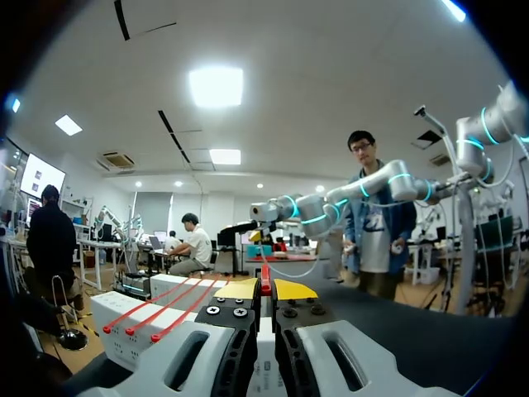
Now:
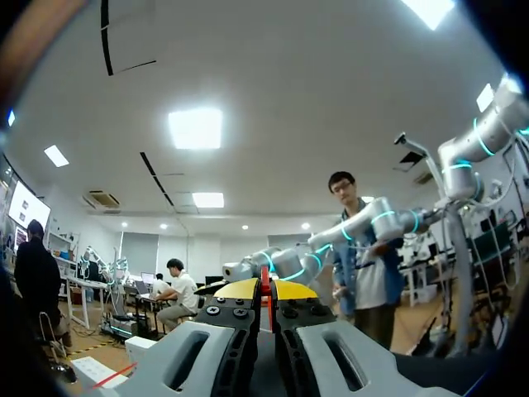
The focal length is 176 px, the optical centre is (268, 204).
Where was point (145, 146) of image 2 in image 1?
[164, 105]
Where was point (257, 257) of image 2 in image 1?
[283, 200]
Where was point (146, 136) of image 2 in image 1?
[165, 94]
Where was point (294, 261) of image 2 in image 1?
[318, 206]
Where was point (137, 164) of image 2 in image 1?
[154, 122]
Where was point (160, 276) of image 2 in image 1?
[173, 233]
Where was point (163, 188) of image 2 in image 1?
[180, 145]
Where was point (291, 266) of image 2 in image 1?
[314, 210]
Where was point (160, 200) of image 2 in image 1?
[176, 157]
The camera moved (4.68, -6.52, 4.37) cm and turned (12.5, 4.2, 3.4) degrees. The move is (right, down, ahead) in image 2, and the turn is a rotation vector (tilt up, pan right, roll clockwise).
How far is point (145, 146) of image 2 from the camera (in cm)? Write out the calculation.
Match in image 1: (164, 105)
Lens distortion: too large to triangulate
Estimated depth ≈ 182.2 cm
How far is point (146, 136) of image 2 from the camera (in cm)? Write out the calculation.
Match in image 1: (165, 94)
Lens distortion: too large to triangulate
Estimated depth ≈ 167.7 cm
